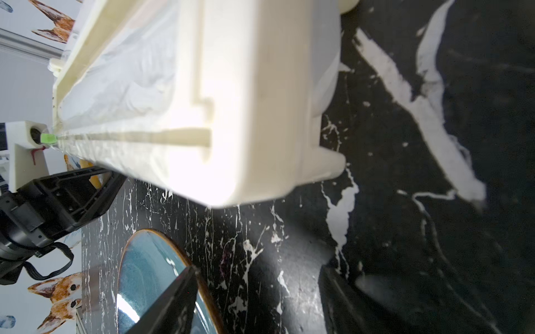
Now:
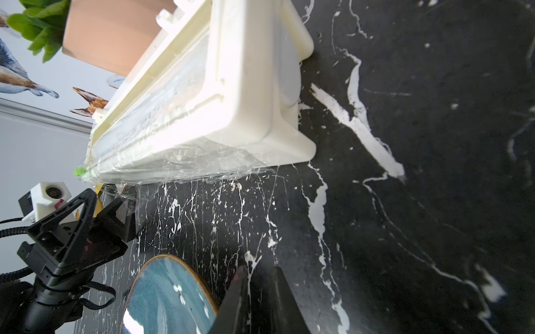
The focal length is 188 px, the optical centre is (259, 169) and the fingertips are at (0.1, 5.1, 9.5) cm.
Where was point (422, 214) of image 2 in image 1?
[497, 260]
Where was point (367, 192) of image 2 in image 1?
[417, 210]
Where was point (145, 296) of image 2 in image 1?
[137, 262]
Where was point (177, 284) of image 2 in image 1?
[168, 258]
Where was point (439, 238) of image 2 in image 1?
[514, 295]
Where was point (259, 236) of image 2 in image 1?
[262, 228]
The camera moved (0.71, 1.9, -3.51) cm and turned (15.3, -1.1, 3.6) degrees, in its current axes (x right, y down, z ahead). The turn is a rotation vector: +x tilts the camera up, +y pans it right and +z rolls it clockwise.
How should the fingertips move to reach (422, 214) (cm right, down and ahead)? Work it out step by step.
Match in image 1: (497, 260)
Lens distortion: small
With the camera's turn undone = (497, 260) rotated by (-15.3, 1.1, -3.6) degrees = (560, 317)
Parallax in x = 560 - 422 = 138 px
Pixels from centre = 560 - 259 = 301 px
Depth = (focal length · move right - pixels from centre · move ahead) / parallax = (188 · 0.71 - 301 · (-3.51)) / 138 = (133.48 - (-1056.51)) / 138 = 1189.99 / 138 = 8.6 cm
Right of the camera ≈ 7.6 cm
Down from the camera ≈ 1.9 cm
From the fingertips = (right, down, depth) - fingertips = (7.6, 1.9, 8.6) - (0.1, 5.1, 9.5) = (7.5, -3.2, -0.9) cm
Is that point where the fingertips would close? no
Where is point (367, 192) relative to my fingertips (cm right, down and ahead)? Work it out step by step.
Match in image 1: (417, 210)
Lens distortion: small
With the camera's turn undone = (417, 210) rotated by (-15.3, 1.1, -3.6) degrees = (443, 257)
Parallax in x = 443 - 367 = 76 px
Pixels from centre = 443 - 259 = 184 px
Depth = (focal length · move right - pixels from centre · move ahead) / parallax = (188 · 0.71 - 184 · (-3.51)) / 76 = (133.48 - (-645.84)) / 76 = 779.32 / 76 = 10.3 cm
Right of the camera ≈ 6.0 cm
Down from the camera ≈ 1.1 cm
From the fingertips = (right, down, depth) - fingertips = (6.0, 1.1, 10.3) - (0.1, 5.1, 9.5) = (5.9, -4.0, 0.8) cm
Is that point where the fingertips would close? no
